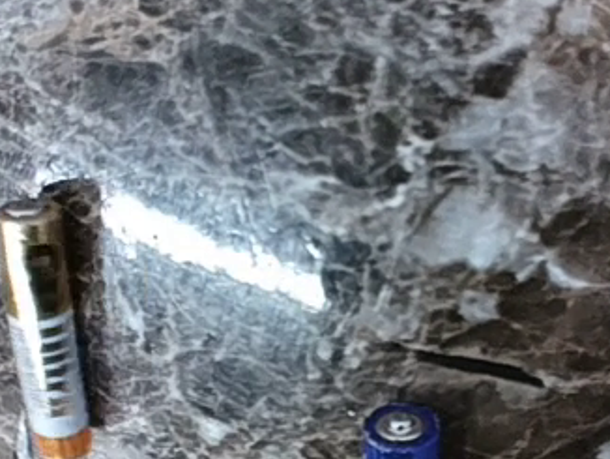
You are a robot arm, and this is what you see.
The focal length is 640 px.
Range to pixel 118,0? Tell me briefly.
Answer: The camera is 7.7 cm from pixel 118,0.
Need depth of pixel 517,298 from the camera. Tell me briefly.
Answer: That's 7.5 cm.
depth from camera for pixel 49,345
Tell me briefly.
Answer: It's about 9.0 cm away.
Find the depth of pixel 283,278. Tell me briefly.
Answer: Maybe 8.4 cm.
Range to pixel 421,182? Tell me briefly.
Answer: Looks like 7.4 cm.
